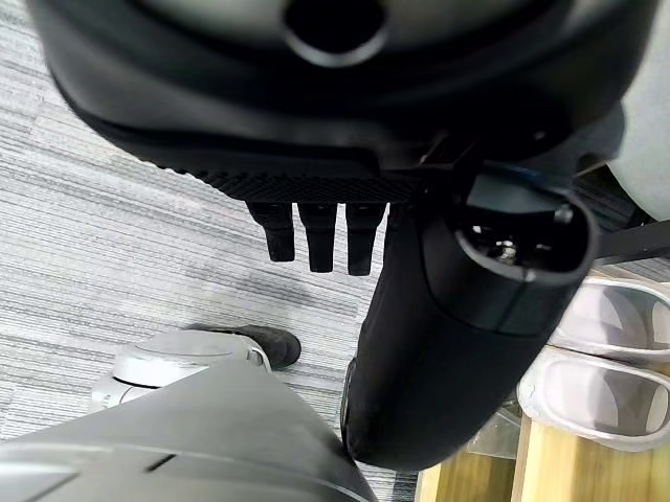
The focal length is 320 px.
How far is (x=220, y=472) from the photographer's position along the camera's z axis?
0.074 m

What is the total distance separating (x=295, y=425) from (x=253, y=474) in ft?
0.089

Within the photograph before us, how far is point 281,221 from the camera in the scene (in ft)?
0.429

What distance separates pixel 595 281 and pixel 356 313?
35.6cm

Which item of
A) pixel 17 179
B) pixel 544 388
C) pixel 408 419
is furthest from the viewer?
pixel 17 179

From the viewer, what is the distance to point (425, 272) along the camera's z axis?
60 mm

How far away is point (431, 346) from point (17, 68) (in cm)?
71.7

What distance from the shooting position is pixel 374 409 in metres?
0.082

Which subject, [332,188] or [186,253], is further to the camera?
[186,253]

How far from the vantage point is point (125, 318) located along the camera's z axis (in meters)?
0.493

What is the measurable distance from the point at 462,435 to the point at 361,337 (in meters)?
0.034

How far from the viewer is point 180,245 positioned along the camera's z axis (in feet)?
1.676

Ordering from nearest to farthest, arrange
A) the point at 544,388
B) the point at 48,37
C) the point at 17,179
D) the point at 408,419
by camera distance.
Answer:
1. the point at 48,37
2. the point at 408,419
3. the point at 544,388
4. the point at 17,179

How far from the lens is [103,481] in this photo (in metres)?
0.065

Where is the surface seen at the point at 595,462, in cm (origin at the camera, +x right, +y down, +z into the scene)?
(26.3, 21.5, 34.0)

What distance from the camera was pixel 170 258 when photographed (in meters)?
0.507

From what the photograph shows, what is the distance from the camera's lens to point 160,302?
50.3cm

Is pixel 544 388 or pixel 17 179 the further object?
pixel 17 179

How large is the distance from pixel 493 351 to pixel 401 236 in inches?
1.14

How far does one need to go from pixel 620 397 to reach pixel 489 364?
361 millimetres

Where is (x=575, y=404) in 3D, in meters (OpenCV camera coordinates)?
(0.214, 0.134, 0.303)

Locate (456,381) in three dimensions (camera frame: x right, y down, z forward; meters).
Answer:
(0.022, 0.025, 0.067)

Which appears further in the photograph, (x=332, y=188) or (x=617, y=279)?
(x=617, y=279)
